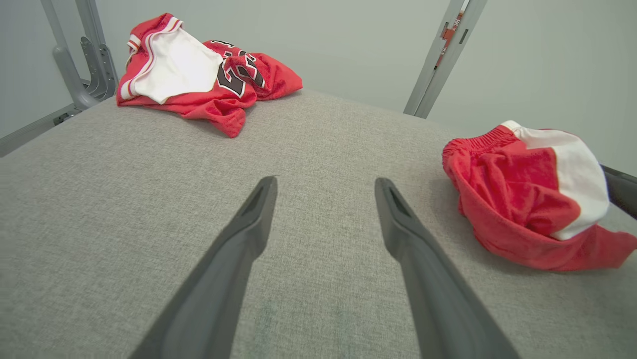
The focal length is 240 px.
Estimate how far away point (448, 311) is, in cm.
5.5
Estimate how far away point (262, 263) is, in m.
0.171
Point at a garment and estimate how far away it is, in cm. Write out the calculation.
Pixel: (525, 172)
Edges: (498, 126), (571, 270)
Size in pixels = √((571 - 498)² + (270 - 126)²) = 161 px
Physical size ≈ 14.3 cm
Depth = focal length · physical size / size in pixels = 240 · 14.3 / 161 = 21.3 cm
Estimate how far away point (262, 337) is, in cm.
14.2
